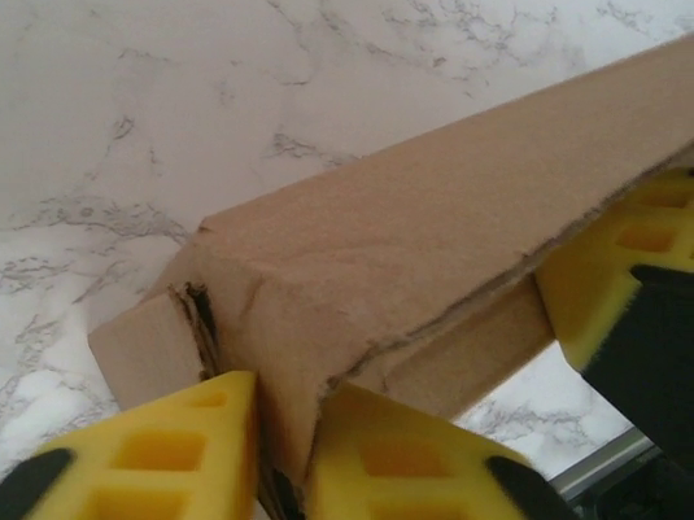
lateral correction for the box @ (407, 232) - right by 2.0 centimetres
required vertical gripper shift to the box @ (407, 232), wrist frame - up by 3.5 centimetres
